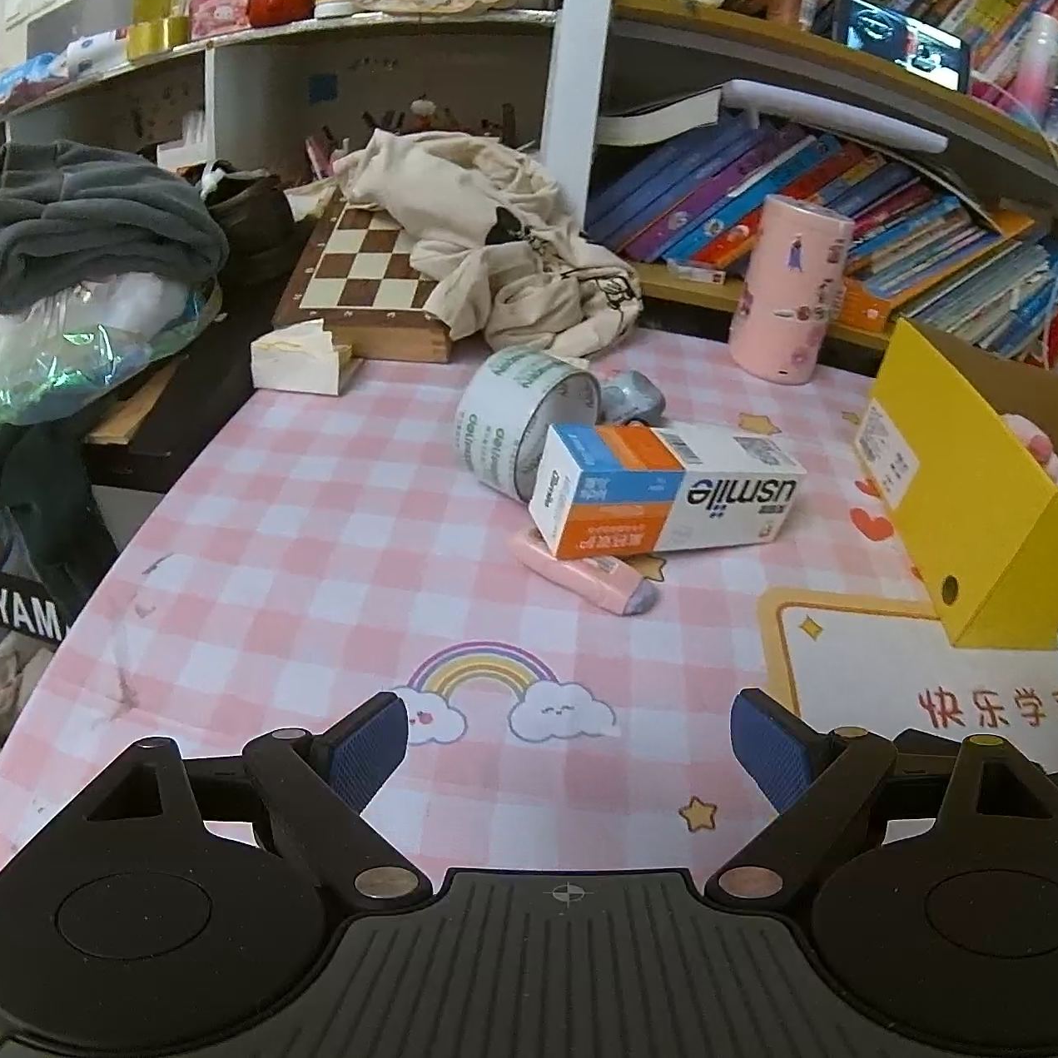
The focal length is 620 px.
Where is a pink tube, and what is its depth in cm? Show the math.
Pixel: (587, 572)
Edge pixels: (516, 535), (652, 607)
Size in the image = sqrt((652 - 516)**2 + (607 - 535)**2) = 154 px
Real size ~ 8.0 cm
Depth = focal length * real size / size in the image = 620 * 8.0 / 154 = 32.2 cm
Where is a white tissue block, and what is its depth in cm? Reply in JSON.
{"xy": [300, 364], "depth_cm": 42.1}
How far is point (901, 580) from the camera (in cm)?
35.8
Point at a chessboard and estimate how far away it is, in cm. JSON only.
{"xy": [370, 285], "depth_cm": 45.4}
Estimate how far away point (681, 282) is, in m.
0.594
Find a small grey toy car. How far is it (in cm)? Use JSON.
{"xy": [633, 397], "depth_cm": 37.4}
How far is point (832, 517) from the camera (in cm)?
39.7
